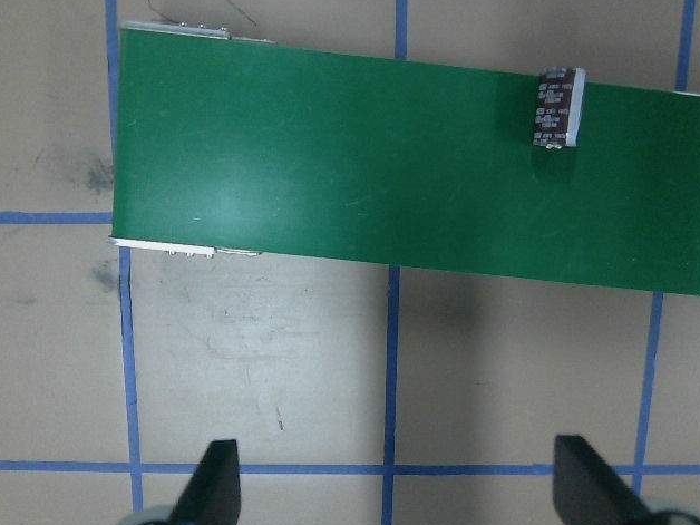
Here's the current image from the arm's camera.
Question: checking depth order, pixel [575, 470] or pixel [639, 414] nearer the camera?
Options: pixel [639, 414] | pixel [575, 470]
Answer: pixel [575, 470]

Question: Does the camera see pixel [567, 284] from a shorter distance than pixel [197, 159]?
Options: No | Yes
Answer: No

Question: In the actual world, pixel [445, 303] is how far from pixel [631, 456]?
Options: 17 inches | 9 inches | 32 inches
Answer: 9 inches

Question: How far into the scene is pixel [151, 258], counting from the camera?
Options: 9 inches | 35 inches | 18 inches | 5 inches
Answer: 18 inches

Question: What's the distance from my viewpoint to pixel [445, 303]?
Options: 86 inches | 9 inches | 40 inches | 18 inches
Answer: 18 inches

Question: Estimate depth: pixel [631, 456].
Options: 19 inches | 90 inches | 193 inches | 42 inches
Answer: 19 inches

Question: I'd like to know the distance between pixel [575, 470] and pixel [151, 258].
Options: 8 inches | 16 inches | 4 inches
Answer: 16 inches

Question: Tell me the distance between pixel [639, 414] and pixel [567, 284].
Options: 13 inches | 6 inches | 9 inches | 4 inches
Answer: 6 inches

